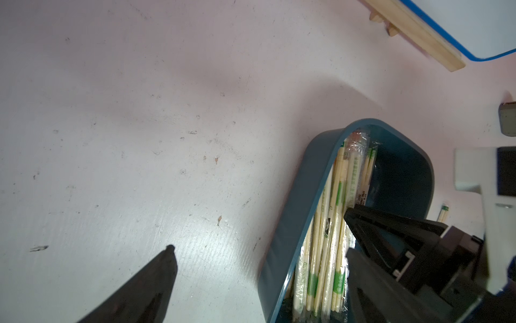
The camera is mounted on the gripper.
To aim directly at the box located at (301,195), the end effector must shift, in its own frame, down.
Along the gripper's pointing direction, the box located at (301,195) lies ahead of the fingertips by 9.1 cm.
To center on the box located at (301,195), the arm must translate right.
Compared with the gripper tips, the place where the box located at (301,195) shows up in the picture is higher.
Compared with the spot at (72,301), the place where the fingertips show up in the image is higher.
